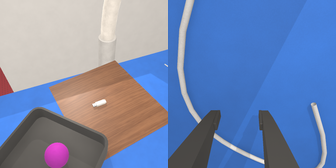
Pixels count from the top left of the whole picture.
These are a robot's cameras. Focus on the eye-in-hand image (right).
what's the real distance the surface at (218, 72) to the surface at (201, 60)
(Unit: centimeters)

1.6cm

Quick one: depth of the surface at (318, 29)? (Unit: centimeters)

9.1cm

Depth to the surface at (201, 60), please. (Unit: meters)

0.103m

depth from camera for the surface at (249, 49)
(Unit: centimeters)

9.8cm

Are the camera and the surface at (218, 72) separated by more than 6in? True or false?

False

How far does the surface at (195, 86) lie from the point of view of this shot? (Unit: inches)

4.5in

